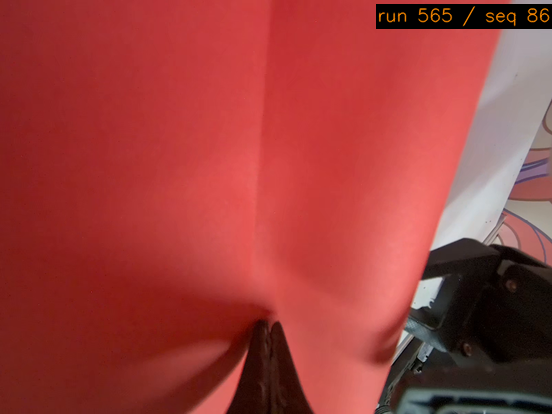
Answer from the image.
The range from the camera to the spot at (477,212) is 29 cm.
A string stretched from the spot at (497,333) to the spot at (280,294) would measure 14 cm.
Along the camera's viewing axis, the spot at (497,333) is 14 cm out.
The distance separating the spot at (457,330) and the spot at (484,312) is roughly 2 cm.
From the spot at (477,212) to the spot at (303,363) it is 29 cm.
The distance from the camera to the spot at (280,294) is 10 cm.
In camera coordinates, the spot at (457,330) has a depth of 15 cm.
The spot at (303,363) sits 12 cm from the camera.
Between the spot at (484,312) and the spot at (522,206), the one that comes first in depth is the spot at (484,312).
